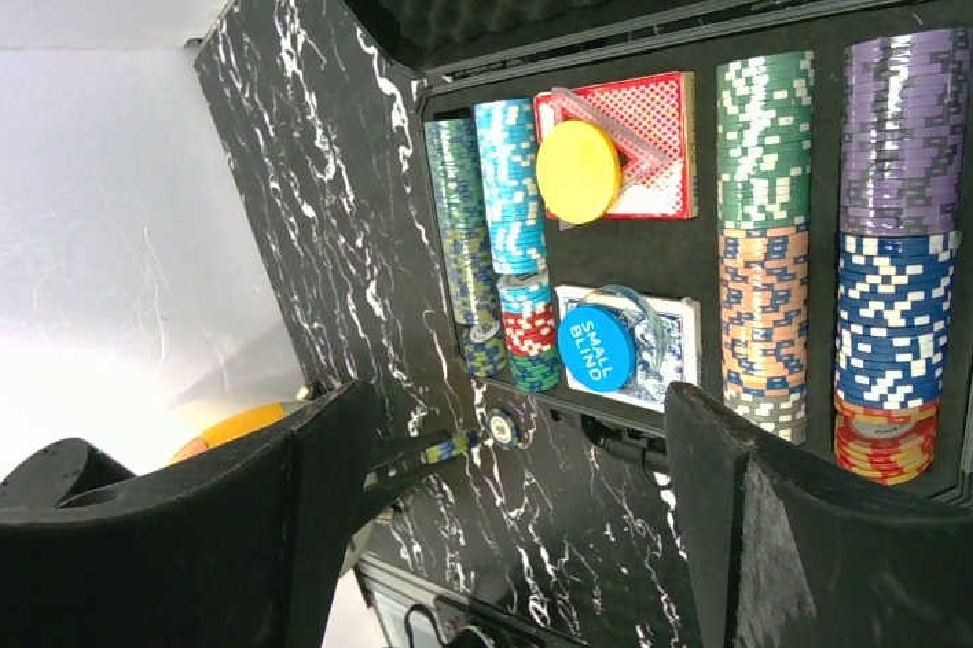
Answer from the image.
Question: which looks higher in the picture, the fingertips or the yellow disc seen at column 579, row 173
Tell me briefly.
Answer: In the picture, the yellow disc seen at column 579, row 173 appears higher than the fingertips.

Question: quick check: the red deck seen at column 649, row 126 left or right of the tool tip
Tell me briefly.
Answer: right

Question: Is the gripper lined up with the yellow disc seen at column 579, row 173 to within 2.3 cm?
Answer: no

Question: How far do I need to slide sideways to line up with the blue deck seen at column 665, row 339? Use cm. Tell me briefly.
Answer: About 7.0 cm right, I think.

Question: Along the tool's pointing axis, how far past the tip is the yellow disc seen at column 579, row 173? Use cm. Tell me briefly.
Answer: Approx. 16.2 cm.

